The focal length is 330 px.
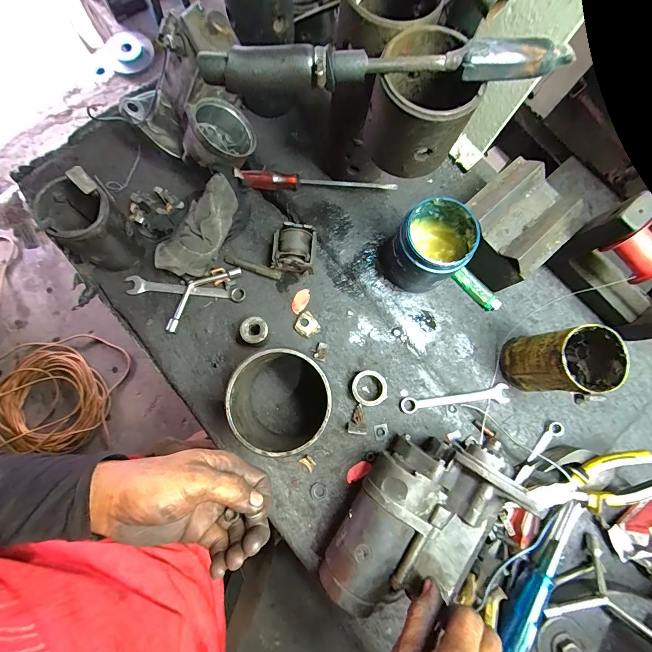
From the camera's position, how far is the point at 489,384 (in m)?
0.449

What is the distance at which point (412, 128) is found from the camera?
27.2 centimetres

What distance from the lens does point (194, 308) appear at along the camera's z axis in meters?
0.465

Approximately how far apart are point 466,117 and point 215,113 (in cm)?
32.2

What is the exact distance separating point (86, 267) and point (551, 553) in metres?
0.681

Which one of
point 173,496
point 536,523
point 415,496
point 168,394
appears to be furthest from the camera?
point 168,394

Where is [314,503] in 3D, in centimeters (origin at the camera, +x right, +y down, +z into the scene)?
(-1.4, 22.8, 42.1)

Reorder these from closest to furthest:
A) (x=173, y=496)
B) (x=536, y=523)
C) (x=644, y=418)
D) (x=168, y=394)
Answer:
(x=173, y=496), (x=536, y=523), (x=644, y=418), (x=168, y=394)

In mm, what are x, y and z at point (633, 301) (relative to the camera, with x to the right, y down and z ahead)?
(405, -32, 432)

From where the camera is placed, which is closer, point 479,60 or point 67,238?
point 479,60

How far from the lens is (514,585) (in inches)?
15.39

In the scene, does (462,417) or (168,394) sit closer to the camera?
(462,417)

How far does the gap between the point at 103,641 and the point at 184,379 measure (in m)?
0.258

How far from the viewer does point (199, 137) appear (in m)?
0.402

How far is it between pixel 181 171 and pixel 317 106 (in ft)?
0.735

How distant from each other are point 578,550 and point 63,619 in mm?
555

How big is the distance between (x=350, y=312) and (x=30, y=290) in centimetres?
144.5

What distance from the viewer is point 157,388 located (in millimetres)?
1225

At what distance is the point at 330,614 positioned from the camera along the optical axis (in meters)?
1.103

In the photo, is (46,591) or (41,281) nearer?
(46,591)

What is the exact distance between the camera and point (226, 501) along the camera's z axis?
26.4 centimetres

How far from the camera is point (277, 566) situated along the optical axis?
1.109 m

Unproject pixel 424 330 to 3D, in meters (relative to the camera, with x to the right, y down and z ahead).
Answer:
(0.138, 0.007, 0.462)
